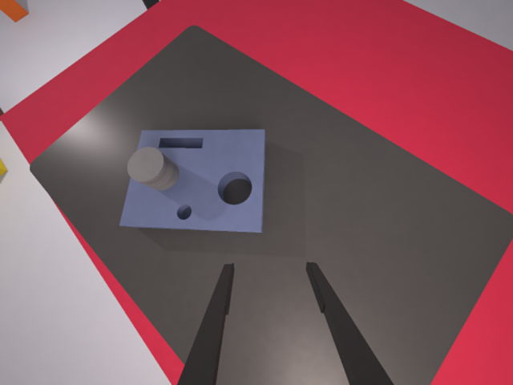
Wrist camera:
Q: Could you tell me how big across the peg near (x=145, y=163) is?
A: roughly 5 centimetres
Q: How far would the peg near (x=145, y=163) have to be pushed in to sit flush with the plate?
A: roughly 4 centimetres
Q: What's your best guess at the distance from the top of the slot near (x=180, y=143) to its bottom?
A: roughly 3 centimetres
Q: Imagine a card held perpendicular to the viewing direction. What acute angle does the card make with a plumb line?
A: roughly 74 deg
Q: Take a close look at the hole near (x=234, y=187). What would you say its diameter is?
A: roughly 5 centimetres
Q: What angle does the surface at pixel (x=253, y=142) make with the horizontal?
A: roughly 0 deg
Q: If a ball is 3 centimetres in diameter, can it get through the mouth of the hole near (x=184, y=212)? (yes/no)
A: no
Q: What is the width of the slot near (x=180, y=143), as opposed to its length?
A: roughly 2 centimetres
